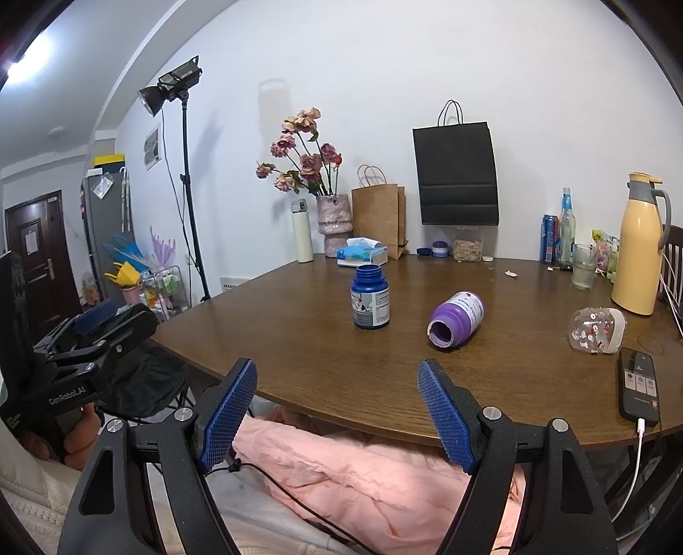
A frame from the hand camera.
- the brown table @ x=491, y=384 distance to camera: 258 mm.
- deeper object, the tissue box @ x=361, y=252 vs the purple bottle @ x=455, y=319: The tissue box.
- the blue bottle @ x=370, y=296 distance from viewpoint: 412 mm.
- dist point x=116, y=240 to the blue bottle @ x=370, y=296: 2717 mm.
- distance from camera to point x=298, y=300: 601 mm.
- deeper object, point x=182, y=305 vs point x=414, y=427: Point x=182, y=305.
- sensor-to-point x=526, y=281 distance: 556 mm.
